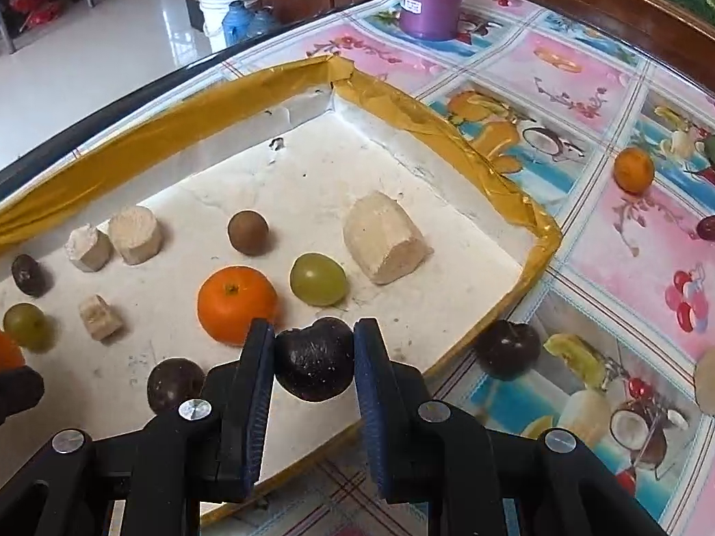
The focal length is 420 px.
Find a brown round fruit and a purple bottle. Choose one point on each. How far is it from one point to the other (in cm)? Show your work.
Brown round fruit: pixel (248, 232), depth: about 20.6 cm
Purple bottle: pixel (434, 13), depth: about 36.0 cm
Offset across the image: about 25.7 cm
Depth offset = 36.0 - 20.6 = 15.4 cm
Straight-line distance = sqrt(offset across the image^2 + depth offset^2) = sqrt(25.7^2 + 15.4^2) = 30.0 cm
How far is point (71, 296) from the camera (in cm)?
20.2
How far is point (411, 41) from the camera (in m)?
0.377
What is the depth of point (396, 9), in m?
0.422
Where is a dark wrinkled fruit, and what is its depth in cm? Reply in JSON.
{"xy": [507, 350], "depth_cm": 15.6}
